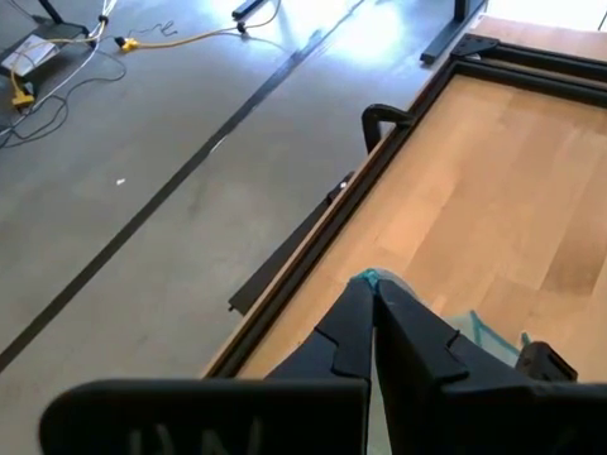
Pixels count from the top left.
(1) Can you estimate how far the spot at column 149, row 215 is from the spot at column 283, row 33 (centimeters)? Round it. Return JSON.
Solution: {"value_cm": 137}
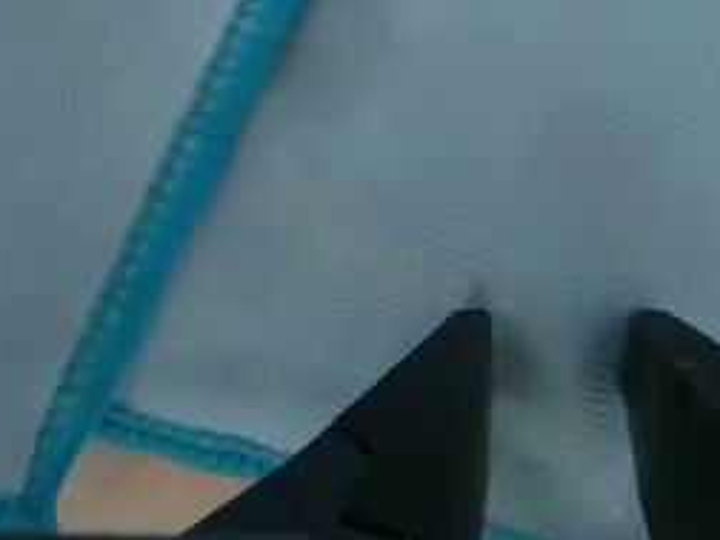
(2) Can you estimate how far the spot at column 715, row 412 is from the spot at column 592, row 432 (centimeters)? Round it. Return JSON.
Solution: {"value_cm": 3}
